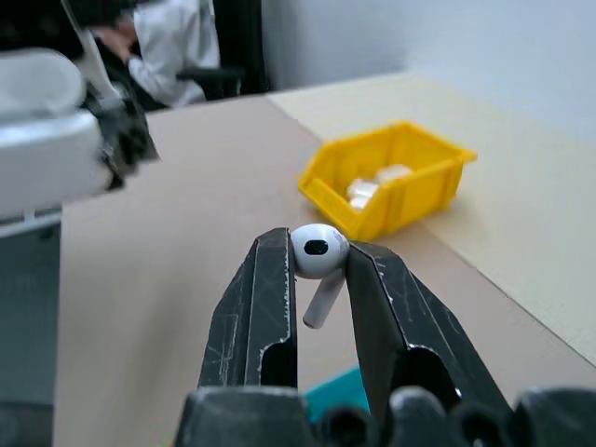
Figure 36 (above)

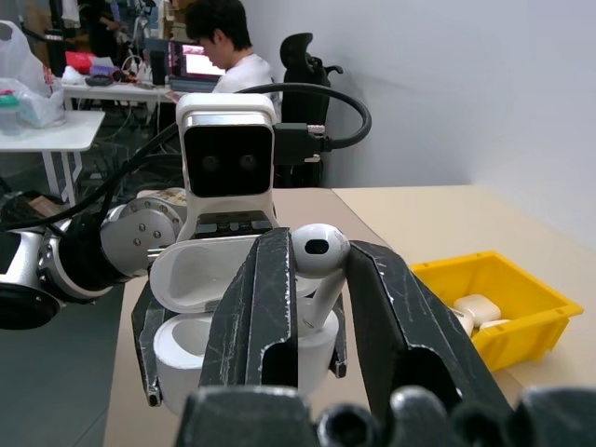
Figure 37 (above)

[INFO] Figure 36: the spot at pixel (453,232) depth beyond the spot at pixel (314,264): 31 centimeters
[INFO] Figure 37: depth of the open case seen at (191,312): 13 centimeters
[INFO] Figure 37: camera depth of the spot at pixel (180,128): 16 centimeters
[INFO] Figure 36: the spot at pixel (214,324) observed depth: 6 centimeters
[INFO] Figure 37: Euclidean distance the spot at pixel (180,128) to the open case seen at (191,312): 8 centimeters
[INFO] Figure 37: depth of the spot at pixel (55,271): 27 centimeters
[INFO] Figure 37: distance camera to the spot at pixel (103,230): 26 centimeters
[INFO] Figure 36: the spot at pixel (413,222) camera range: 42 centimeters
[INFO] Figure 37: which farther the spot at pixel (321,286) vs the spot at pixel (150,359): The spot at pixel (150,359)
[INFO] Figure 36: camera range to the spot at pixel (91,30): 16 centimeters
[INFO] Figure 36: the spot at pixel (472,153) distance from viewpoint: 41 centimeters
